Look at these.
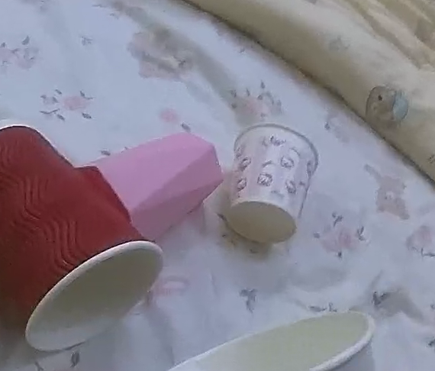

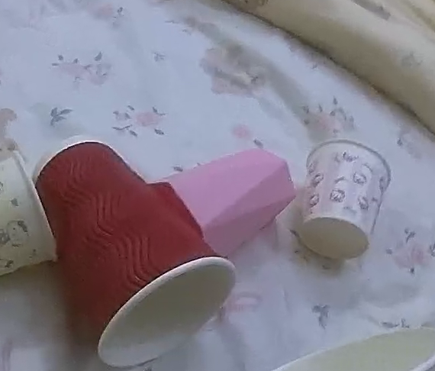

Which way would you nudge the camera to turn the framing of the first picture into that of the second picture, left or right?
left
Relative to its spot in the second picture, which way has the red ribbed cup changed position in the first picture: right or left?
left
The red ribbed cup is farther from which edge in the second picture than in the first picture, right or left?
left
